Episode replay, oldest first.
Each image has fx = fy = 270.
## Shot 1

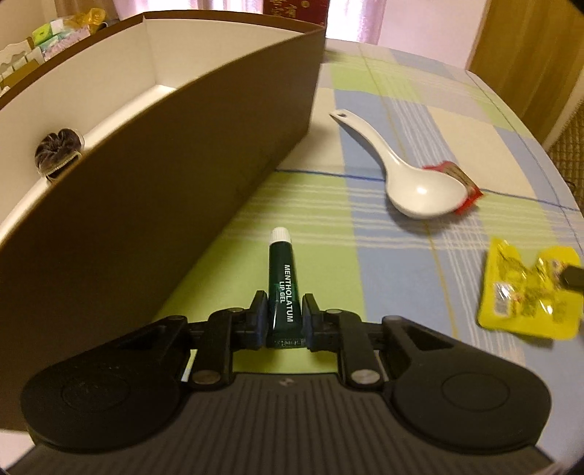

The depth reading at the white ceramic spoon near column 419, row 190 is 21 centimetres.
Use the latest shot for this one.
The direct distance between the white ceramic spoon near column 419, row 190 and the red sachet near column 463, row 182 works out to 5 centimetres.
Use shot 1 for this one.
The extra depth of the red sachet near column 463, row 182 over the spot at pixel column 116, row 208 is 12 centimetres.
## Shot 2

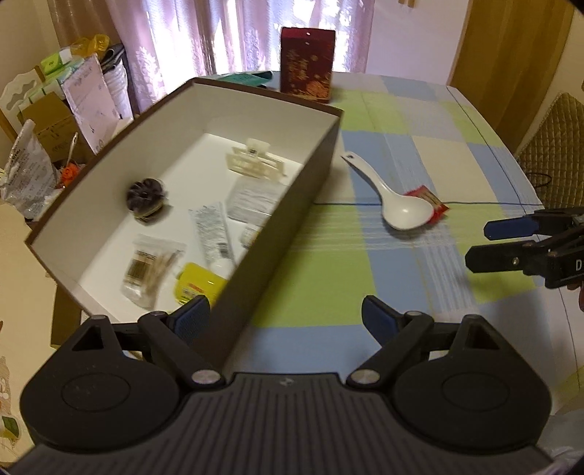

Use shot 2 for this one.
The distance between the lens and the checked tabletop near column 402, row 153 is 45 centimetres.
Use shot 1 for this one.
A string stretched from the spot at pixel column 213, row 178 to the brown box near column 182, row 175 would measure 3 centimetres.
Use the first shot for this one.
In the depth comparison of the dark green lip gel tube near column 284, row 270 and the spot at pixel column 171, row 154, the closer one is the spot at pixel column 171, row 154.
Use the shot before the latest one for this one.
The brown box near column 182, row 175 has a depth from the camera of 12 centimetres.
